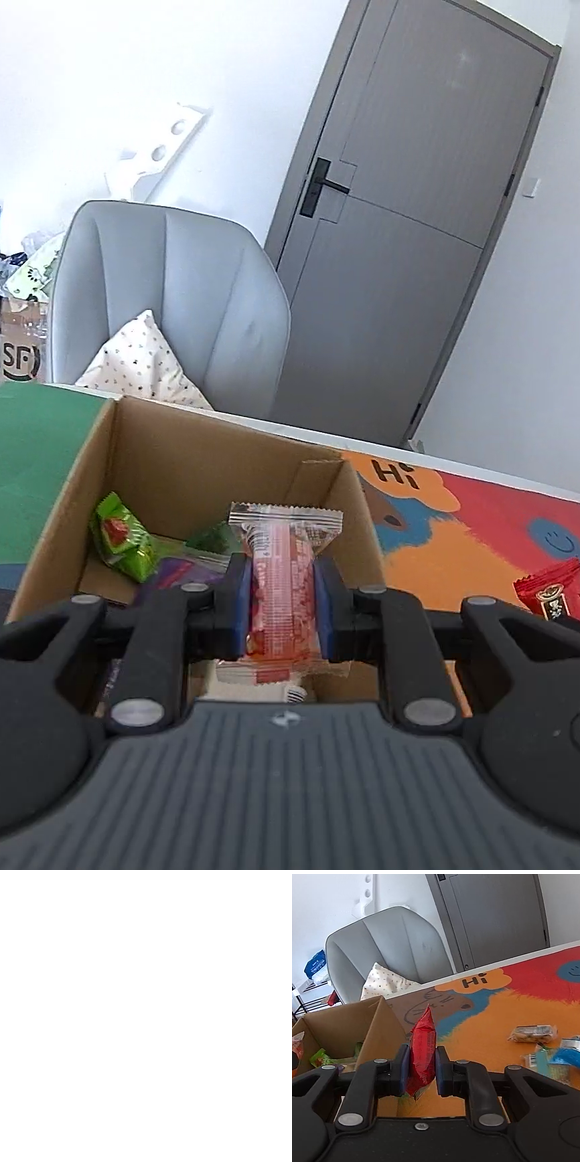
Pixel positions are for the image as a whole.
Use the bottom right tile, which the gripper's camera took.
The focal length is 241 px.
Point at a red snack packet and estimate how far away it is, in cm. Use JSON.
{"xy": [423, 1054], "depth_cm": 12.3}
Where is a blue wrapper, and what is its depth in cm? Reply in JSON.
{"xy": [578, 1054], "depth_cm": 19.4}
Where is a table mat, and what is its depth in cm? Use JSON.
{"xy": [482, 1035], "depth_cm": 34.4}
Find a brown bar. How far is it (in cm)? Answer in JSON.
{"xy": [533, 1033], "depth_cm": 28.1}
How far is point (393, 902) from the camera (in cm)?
182.2
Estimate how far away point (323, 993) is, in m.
2.173
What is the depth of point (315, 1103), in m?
0.063
